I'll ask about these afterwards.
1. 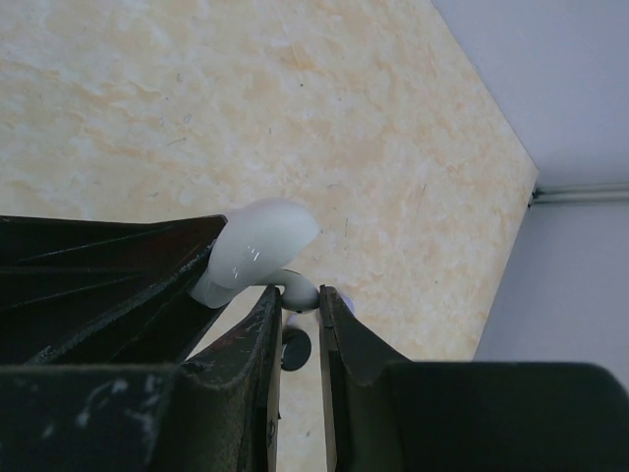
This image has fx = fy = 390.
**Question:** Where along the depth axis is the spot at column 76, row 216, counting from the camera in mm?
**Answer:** About 322 mm

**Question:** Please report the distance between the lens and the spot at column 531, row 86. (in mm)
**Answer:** About 623 mm

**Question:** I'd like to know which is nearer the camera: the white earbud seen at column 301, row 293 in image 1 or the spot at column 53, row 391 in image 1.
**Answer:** The spot at column 53, row 391 in image 1

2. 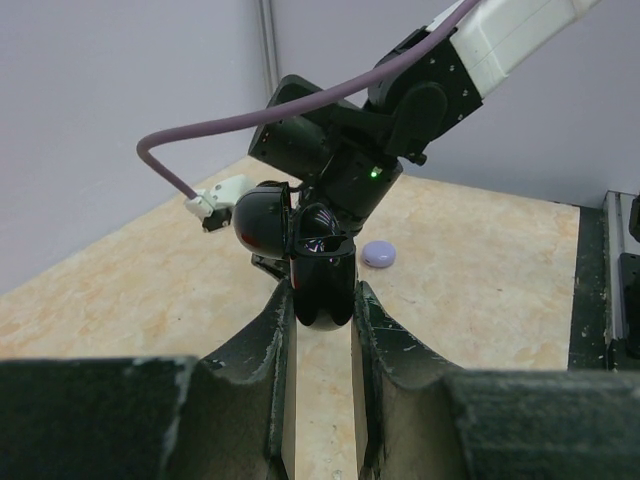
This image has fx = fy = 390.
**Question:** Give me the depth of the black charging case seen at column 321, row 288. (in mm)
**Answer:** About 119 mm

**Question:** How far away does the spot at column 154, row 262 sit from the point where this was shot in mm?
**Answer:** About 602 mm

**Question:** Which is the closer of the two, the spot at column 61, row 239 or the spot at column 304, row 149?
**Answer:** The spot at column 304, row 149

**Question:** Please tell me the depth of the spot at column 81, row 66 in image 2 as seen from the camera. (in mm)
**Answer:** About 573 mm

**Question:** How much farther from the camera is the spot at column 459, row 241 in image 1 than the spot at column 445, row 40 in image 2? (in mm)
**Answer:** 372 mm

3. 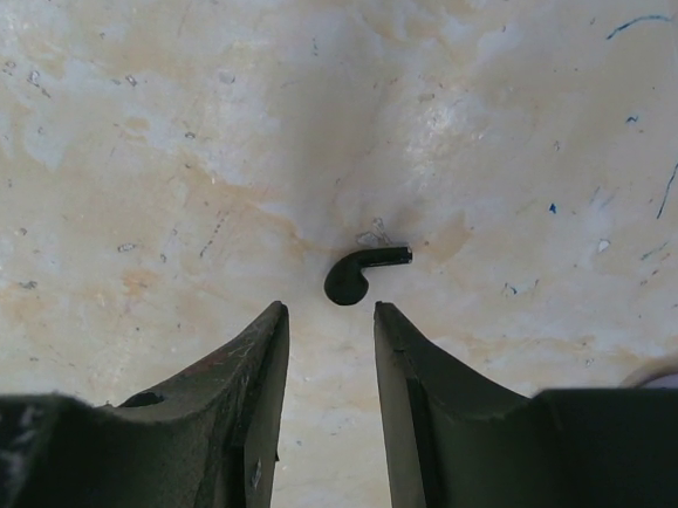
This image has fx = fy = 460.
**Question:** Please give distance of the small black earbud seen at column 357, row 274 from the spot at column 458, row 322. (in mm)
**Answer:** About 47 mm

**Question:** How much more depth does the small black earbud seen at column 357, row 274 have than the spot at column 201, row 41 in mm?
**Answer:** About 34 mm

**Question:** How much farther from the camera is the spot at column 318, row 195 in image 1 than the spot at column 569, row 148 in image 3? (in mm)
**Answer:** 321 mm

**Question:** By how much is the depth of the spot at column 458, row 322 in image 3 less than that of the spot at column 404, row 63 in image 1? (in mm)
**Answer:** 363 mm

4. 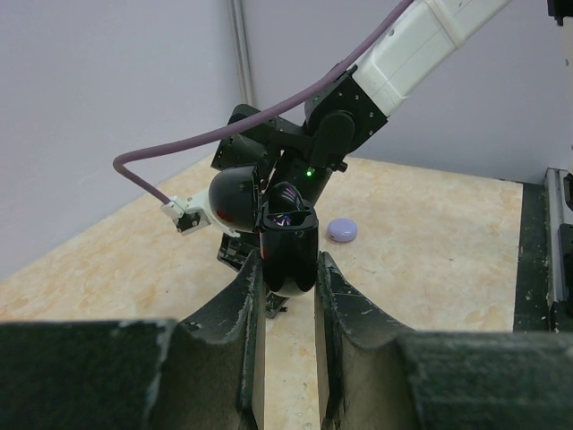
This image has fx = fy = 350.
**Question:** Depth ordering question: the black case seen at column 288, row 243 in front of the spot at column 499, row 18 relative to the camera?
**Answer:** Yep

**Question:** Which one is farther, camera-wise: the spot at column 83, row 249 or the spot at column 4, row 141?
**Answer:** The spot at column 83, row 249

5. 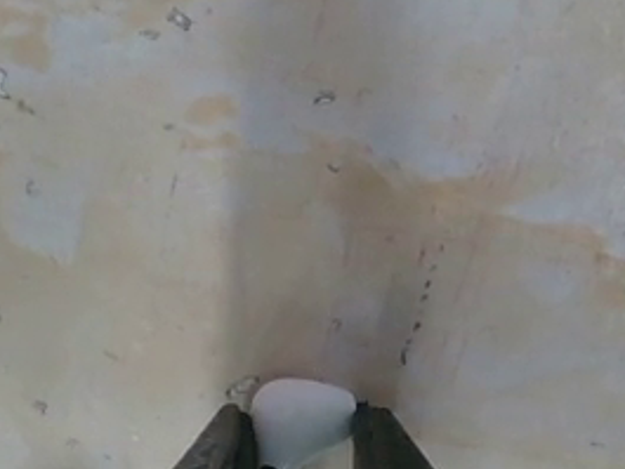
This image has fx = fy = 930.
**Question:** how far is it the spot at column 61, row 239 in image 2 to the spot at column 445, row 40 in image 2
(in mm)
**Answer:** About 625 mm

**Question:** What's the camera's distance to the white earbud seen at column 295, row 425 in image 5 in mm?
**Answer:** About 144 mm

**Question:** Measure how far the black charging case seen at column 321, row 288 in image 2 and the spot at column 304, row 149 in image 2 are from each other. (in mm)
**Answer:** About 197 mm

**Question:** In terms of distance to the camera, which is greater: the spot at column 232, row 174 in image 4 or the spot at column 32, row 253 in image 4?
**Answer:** The spot at column 32, row 253 in image 4

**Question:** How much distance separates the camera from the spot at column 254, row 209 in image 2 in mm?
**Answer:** About 117 mm

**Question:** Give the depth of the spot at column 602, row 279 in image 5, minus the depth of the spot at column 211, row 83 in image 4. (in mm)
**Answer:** -725 mm

